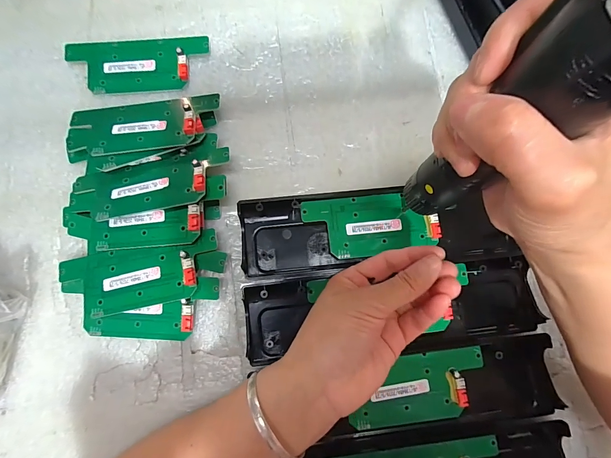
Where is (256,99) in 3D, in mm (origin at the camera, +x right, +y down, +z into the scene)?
(-48, -125, 316)

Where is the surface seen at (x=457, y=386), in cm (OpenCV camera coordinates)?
(12.3, 12.9, 25.4)

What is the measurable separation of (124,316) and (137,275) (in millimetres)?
37

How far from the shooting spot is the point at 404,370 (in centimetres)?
26.2

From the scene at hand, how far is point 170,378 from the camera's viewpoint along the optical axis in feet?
0.869

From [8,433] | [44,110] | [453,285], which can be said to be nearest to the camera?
[453,285]

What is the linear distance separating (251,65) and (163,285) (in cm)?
22.7

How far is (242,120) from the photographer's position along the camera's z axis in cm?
31.0

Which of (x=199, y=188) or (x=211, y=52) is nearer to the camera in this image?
(x=199, y=188)

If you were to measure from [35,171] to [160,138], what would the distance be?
0.411 ft

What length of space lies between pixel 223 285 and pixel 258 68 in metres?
0.216

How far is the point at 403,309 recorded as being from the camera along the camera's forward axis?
22.5 cm

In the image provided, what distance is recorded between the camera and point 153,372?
0.266 m

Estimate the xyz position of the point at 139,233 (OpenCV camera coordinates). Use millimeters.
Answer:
(-139, 4, 265)

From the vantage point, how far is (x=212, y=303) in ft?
0.901

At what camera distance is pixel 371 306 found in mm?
190

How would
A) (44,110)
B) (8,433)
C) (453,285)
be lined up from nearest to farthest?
1. (453,285)
2. (8,433)
3. (44,110)

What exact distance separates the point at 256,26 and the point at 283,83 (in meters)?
0.069

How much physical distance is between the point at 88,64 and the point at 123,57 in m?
0.035

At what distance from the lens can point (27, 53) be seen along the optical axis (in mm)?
319

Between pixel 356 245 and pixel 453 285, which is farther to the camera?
pixel 356 245

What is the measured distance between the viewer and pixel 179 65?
1.013 feet

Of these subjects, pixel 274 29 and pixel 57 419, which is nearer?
pixel 57 419
